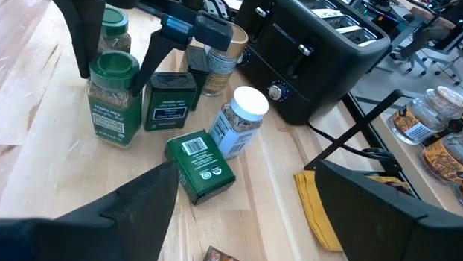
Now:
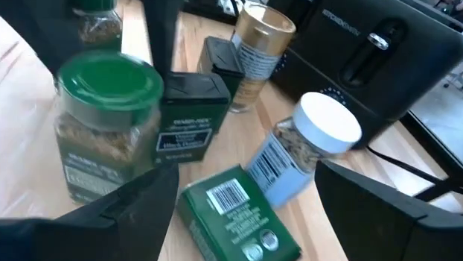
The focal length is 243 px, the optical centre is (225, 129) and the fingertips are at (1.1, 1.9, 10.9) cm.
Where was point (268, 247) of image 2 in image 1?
[215, 173]
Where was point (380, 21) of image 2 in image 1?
[308, 35]
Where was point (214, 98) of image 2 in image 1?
[186, 88]
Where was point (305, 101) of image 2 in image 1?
[238, 92]
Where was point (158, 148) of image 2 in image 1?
[154, 117]
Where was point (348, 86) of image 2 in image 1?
[290, 79]
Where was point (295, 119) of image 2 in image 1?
[231, 102]
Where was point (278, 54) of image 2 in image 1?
[236, 57]
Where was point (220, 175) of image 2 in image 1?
[190, 134]
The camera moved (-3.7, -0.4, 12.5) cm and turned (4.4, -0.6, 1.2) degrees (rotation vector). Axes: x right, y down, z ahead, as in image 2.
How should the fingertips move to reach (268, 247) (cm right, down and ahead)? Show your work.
Same point in image 1: (215, 173)
Lens distortion: small
Without the rotation = (215, 173) rotated by (-4.4, 0.6, -1.2) degrees = (219, 193)
Disparity in y = 193 - 247 = -54 px
Pixels from centre = 193 - 129 = 64 px
Depth = (focal length * move down - pixels from centre * move ahead) / disparity = (243 * (-0.4) - 64 * 12.5) / (-54) = (-97.2 - 800) / (-54) = -897.2 / (-54) = 16.6 cm
Right of the camera = (x - centre x) * depth / focal length = (268 - 225) * 16.6 / 243 = 2.9 cm
Down from the camera = (y - centre y) * depth / focal length = (247 - 129) * 16.6 / 243 = 8.1 cm
From the fingertips = (right, down, depth) - fingertips = (2.9, 8.1, 16.6) - (1.1, 1.9, 10.9) = (1.8, 6.2, 5.7) cm
Between the fingers? no
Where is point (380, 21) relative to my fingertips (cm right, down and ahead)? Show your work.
Same point in image 1: (308, 35)
Lens distortion: small
Without the rotation = (308, 35) rotated by (-4.4, 0.6, -1.2) degrees = (307, 54)
Disparity in x = 307 - 380 = -73 px
Pixels from centre = 307 - 225 = 82 px
Depth = (focal length * move right - pixels from centre * move ahead) / disparity = (243 * (-3.7) - 82 * 12.5) / (-73) = (-899.1 - 1025) / (-73) = -1924.1 / (-73) = 26.4 cm
Right of the camera ~ 17.1 cm
Down from the camera ~ -11.8 cm
From the fingertips = (right, down, depth) - fingertips = (17.1, -11.8, 26.4) - (1.1, 1.9, 10.9) = (16.0, -13.7, 15.5) cm
Between the fingers? no
